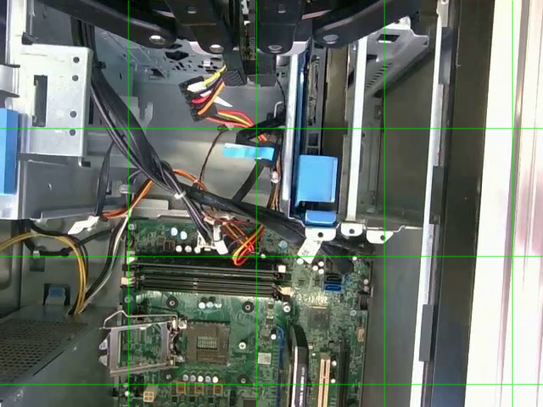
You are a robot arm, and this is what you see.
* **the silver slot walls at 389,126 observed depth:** 12.1 inches.
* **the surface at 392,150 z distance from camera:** 12.0 inches.
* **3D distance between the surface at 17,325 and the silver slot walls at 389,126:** 14.8 inches.
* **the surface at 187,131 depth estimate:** 13.6 inches.
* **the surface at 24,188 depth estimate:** 7.5 inches.
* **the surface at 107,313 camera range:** 12.9 inches.
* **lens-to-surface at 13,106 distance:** 7.2 inches.
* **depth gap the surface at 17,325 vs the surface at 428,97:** 2.6 inches.
